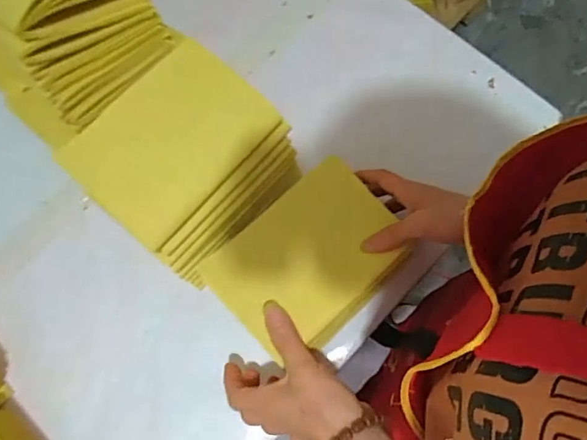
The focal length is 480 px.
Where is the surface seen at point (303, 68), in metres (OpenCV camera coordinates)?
(0.013, -0.180, 0.573)

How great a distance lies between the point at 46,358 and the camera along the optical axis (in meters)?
0.479

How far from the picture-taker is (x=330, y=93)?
1.867 ft

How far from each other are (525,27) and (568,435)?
1.855 m

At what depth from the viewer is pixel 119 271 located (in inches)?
19.47

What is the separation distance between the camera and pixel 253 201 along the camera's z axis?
45.4 cm

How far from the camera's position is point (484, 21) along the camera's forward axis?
168.2cm

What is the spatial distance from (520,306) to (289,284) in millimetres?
222

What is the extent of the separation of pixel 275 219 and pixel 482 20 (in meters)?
1.593

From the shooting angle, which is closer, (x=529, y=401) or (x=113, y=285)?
(x=529, y=401)

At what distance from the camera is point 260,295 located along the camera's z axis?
0.409 meters

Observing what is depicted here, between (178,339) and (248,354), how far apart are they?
74 mm

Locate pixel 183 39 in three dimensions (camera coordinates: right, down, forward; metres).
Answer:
(-0.100, -0.164, 0.443)

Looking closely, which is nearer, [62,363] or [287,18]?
[62,363]

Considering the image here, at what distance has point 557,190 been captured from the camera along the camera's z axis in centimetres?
24.8

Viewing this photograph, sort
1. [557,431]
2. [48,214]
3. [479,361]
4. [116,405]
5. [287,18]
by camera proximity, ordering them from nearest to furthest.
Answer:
[557,431] → [479,361] → [116,405] → [48,214] → [287,18]

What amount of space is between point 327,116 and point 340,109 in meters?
0.018

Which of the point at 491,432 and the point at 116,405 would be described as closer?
the point at 491,432

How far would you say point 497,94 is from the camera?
545 millimetres

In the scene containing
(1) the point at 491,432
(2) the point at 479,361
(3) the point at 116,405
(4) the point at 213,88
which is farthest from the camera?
(3) the point at 116,405

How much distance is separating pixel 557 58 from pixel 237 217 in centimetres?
165.8

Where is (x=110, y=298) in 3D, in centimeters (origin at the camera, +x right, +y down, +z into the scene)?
(-18.2, 7.8, 49.2)

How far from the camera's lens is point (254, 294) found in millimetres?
410
